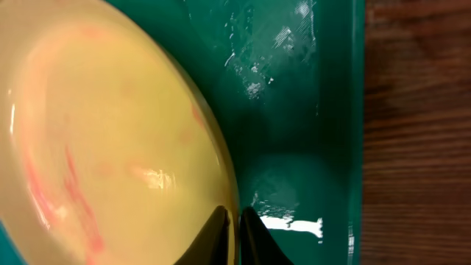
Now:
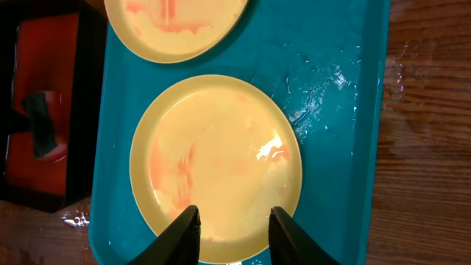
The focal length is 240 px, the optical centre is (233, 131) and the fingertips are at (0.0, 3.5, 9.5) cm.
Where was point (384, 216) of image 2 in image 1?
[383, 215]
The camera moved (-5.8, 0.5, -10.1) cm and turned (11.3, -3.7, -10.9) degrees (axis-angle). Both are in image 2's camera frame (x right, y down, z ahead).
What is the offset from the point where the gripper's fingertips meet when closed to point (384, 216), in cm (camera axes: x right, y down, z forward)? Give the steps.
Match in image 1: (383, 215)
Lens distortion: small
With the camera's turn undone = (383, 215) rotated by (-11.3, 3.7, 10.9) degrees = (397, 312)
Parallax in y = 312 - 216 = 96 px
Pixels from centre = 312 - 131 = 181 px
Depth = (focal length * move down - pixels from centre * move ahead) / parallax = (240 * 0.5 - 181 * (-10.1)) / 96 = (120 - (-1828.1)) / 96 = 1948.1 / 96 = 20.3 cm
Right of the camera ≈ 13.0 cm
Down from the camera ≈ 7.3 cm
Offset = (right, down, depth) - fingertips = (13.0, 7.3, 20.3) - (0.0, 3.5, 9.5) = (13.0, 3.8, 10.8) cm
Would the fingertips close on that exact spot? no
